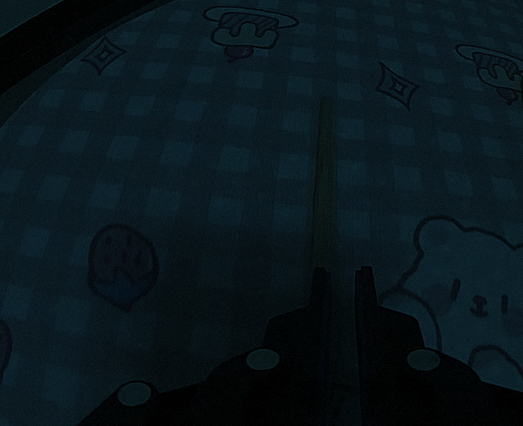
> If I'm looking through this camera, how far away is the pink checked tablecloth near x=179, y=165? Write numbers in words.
sixteen centimetres
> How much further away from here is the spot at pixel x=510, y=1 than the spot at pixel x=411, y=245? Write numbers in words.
eleven centimetres
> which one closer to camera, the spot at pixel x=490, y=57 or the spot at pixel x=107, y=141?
the spot at pixel x=107, y=141
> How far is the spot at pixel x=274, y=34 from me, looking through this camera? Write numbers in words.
twenty-one centimetres
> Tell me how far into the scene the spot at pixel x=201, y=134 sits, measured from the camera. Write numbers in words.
seventeen centimetres
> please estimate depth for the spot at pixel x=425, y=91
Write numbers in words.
nineteen centimetres
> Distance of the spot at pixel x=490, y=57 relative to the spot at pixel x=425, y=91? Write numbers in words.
seven centimetres
